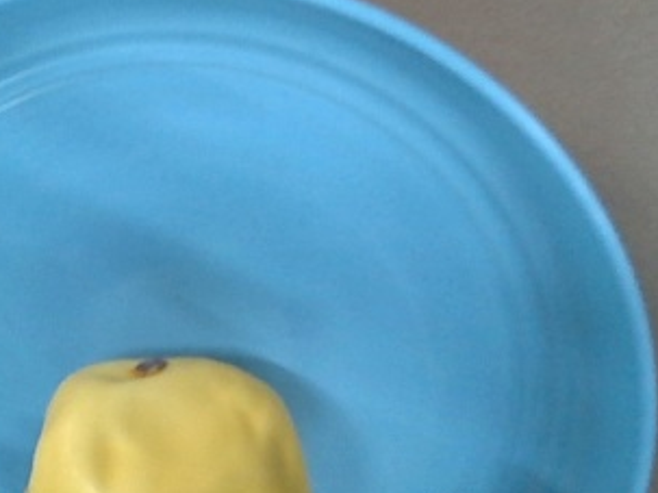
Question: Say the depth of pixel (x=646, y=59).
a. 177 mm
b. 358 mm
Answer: a

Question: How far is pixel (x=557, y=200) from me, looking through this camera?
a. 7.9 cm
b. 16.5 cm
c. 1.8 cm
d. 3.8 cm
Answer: b

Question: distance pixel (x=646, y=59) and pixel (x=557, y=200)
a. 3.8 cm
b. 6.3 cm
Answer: a

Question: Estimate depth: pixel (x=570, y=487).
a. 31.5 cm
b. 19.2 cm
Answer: b

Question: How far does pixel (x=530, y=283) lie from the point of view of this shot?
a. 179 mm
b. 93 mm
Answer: a

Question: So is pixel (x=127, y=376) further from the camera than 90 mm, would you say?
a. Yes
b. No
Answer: a

